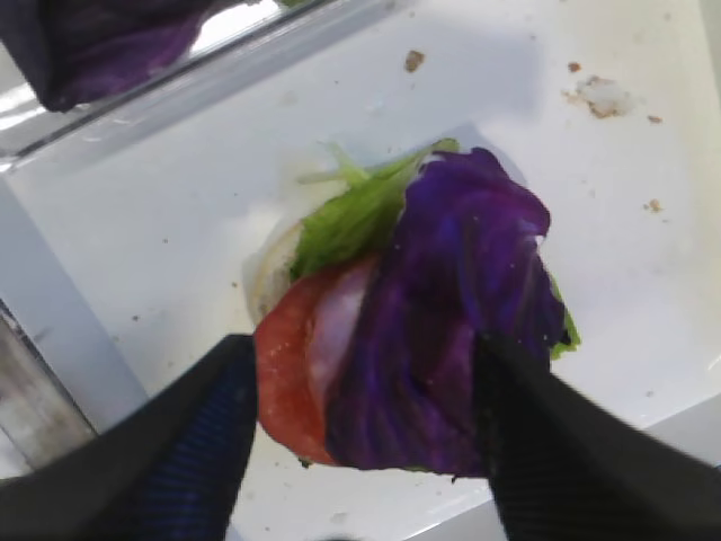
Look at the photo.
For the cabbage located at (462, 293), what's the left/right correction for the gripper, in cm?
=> 2.6 centimeters to the right
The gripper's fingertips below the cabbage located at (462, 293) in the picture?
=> yes
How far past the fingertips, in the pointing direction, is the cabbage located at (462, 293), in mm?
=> 28 millimeters
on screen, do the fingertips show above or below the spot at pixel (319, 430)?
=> above
